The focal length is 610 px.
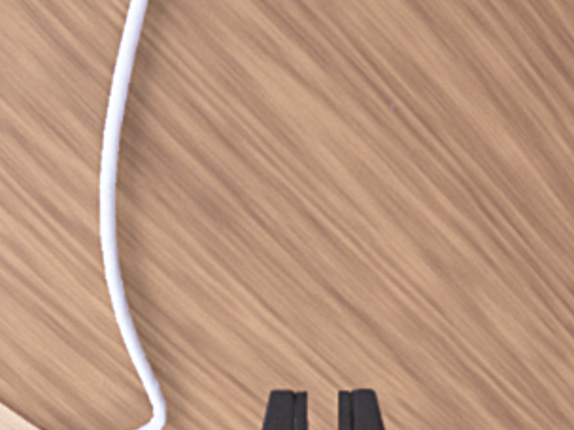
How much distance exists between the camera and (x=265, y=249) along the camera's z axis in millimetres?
209

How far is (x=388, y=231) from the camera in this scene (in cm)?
20.6

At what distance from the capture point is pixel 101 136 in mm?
197

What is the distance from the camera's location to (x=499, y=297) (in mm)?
214

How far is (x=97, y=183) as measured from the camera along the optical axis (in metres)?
0.202

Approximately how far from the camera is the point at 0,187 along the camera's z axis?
20.3cm

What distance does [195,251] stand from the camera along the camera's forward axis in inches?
8.22

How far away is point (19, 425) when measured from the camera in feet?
0.751
